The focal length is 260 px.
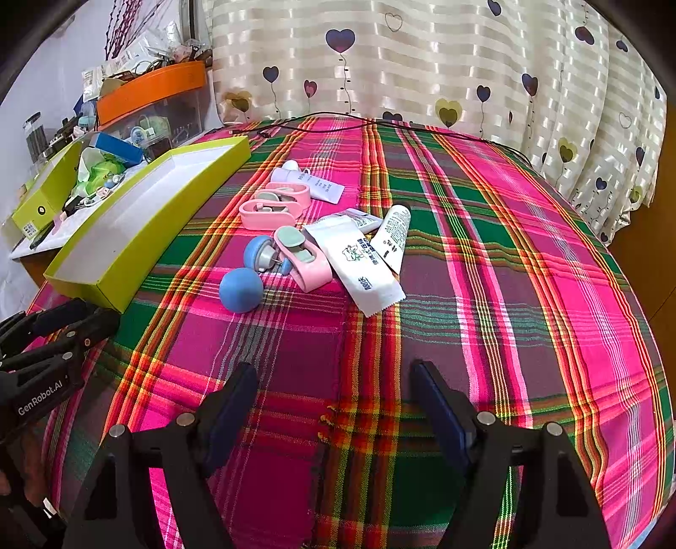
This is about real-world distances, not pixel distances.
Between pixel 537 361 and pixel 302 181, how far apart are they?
0.234m

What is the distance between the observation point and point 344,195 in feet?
0.773

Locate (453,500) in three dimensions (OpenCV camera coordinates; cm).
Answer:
(5.2, 8.9, 7.8)

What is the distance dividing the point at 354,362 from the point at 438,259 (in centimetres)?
10.0

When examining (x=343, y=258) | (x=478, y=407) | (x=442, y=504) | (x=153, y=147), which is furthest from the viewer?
(x=153, y=147)

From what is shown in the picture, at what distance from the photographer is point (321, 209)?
0.217 metres

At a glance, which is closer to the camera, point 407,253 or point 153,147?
point 407,253

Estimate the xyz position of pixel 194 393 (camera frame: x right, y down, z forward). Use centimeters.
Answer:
(-7.3, 5.0, 11.3)

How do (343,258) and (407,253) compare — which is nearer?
(343,258)

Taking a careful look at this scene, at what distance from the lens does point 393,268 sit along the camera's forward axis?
0.163 meters

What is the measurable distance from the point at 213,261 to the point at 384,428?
15.8 centimetres

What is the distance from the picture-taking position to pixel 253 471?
91 mm

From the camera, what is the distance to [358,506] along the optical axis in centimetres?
8.1

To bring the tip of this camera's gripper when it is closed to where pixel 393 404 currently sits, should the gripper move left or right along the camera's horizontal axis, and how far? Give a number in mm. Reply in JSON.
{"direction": "right", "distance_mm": 26}

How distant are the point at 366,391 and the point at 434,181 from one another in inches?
9.86

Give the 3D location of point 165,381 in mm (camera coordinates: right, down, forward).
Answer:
(-94, 47, 115)

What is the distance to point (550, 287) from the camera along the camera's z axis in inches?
6.19

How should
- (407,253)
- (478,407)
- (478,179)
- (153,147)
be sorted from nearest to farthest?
(478,407) → (407,253) → (478,179) → (153,147)

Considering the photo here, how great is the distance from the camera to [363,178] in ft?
0.850

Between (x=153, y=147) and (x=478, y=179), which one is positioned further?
(x=153, y=147)

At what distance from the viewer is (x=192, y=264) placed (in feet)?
0.575

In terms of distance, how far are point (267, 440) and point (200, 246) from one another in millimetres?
160

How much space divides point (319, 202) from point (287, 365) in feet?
0.512

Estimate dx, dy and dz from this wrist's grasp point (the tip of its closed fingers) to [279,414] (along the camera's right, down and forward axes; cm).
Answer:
(-2.7, 1.8, -2.0)

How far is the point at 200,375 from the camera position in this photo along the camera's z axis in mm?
120

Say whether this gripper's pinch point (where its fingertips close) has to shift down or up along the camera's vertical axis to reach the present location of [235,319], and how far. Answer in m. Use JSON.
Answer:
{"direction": "up", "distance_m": 0.023}

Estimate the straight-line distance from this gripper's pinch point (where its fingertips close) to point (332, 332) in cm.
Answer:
1.9
